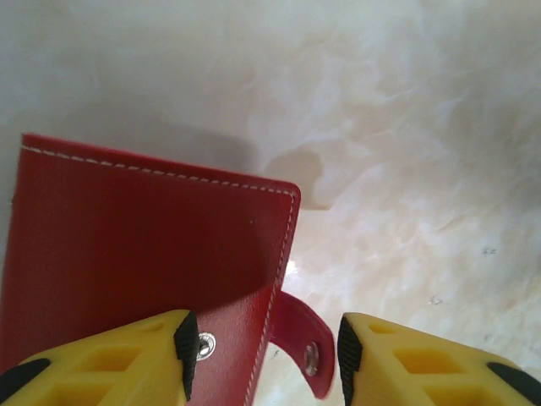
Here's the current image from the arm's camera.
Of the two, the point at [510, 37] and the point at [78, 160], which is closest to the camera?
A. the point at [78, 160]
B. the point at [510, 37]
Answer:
A
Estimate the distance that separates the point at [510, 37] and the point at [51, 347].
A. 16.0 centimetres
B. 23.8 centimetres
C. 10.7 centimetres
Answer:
B
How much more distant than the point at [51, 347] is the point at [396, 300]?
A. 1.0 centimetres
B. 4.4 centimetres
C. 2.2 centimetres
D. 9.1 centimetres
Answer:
D
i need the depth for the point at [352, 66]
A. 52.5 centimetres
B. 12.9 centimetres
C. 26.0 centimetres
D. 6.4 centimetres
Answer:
B
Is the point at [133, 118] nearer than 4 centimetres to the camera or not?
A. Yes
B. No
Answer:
B
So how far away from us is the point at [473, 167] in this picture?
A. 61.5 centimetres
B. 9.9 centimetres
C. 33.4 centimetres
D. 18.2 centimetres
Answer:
D
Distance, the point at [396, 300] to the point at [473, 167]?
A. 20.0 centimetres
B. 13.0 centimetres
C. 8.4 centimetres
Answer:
C
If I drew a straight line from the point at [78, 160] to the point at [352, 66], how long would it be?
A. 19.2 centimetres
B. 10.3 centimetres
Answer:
B
